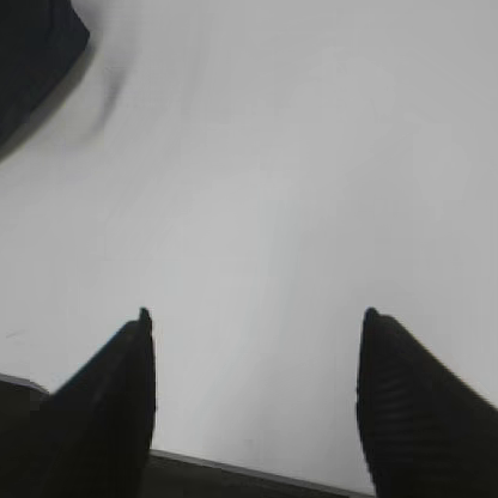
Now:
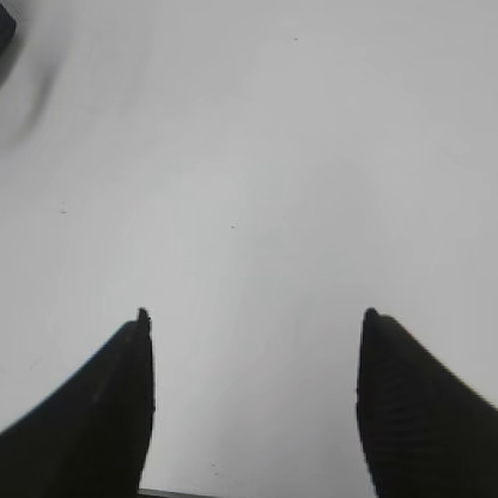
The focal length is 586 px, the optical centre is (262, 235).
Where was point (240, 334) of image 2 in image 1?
[277, 326]
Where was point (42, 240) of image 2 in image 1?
[105, 229]
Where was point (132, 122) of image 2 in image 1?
[189, 127]
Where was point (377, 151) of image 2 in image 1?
[416, 164]
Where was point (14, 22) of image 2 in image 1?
[88, 31]
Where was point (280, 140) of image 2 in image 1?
[325, 150]
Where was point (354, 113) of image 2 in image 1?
[397, 127]
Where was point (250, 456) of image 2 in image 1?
[281, 435]
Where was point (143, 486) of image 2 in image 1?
[180, 454]
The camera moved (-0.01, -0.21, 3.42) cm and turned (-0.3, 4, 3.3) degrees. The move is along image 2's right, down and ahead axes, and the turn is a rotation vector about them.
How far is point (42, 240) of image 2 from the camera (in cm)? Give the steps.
In image 1: (105, 229)
Lens distortion: small
Without the rotation = (105, 229) rotated by (0.3, -4, -3.3) degrees = (60, 236)
Disparity in x = 60 − 42 = 18 px
Pixels from centre = 60 − 262 = -202 px
Depth = (focal length × move right − pixels from centre × move ahead) ÷ disparity = (586 × (-0.01) − (-202) × 3.42) ÷ 18 = (-5.86 − (-690.84)) ÷ 18 = 684.98 ÷ 18 = 38.1 cm
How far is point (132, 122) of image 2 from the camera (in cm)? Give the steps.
In image 1: (189, 127)
Lens distortion: small
Without the rotation = (189, 127) rotated by (0.3, -4, -3.3) degrees = (141, 128)
Disparity in x = 141 − 132 = 9 px, too small to triangulate
Estimated depth ≈ 45.3 cm
